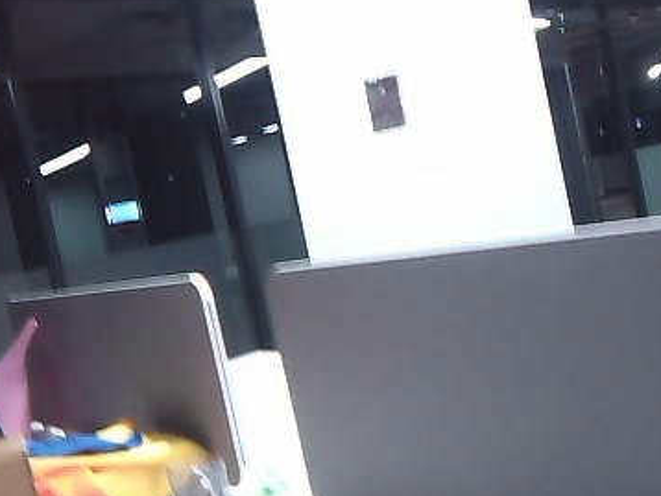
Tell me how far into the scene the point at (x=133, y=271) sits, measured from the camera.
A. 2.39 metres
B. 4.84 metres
B
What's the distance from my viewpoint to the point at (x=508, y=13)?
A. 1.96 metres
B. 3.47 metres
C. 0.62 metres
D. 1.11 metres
B
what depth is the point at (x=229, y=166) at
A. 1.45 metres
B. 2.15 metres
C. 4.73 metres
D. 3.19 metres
C
